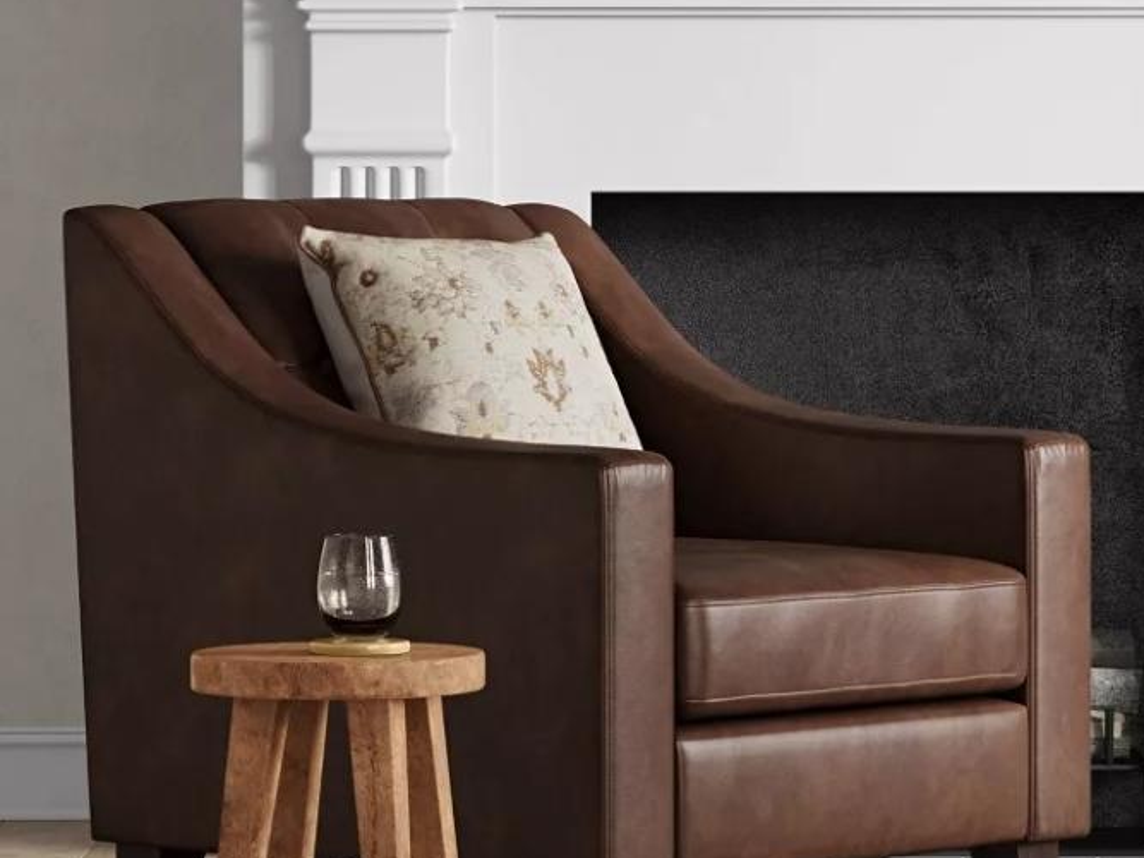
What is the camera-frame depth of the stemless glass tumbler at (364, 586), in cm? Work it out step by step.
Edges: (358, 532), (358, 640)
Real size across the line of sight: about 10.3 cm
Apparent size = 640 - 532 = 108 px
Focal length: about 4990 px
Depth = focal length * real size / apparent size = 4990 * 10.3 / 108 = 475.9 cm
